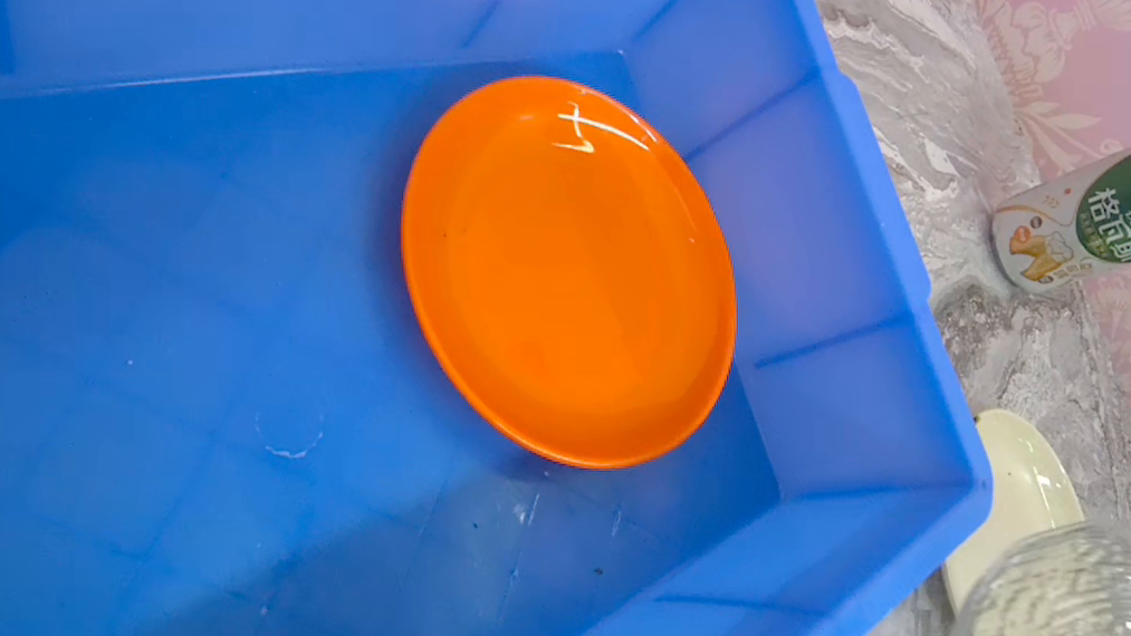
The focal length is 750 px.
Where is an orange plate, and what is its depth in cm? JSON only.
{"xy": [562, 234], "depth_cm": 30.3}
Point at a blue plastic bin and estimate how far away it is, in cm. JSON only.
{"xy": [11, 440], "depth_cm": 19.7}
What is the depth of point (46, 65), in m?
0.210
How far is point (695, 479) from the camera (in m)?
0.322
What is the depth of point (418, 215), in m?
0.260
